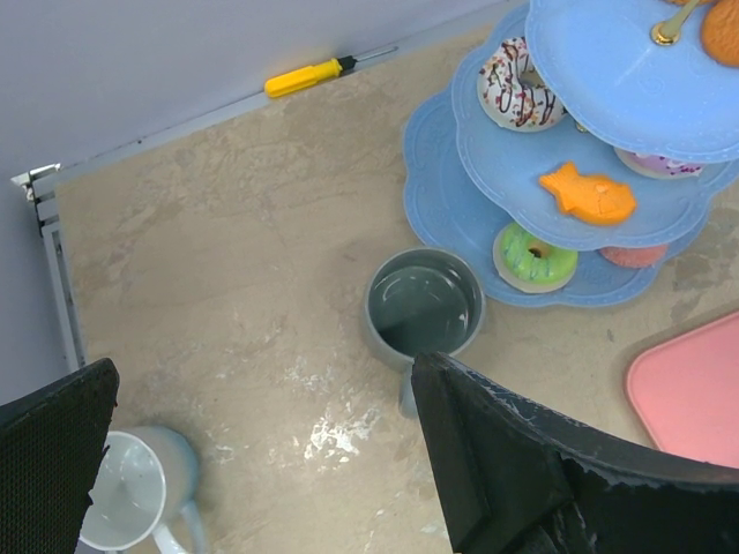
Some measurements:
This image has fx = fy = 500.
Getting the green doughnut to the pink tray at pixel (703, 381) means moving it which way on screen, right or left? right
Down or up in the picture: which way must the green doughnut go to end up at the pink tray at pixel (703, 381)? down
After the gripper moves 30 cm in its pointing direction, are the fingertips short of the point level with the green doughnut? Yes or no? No.
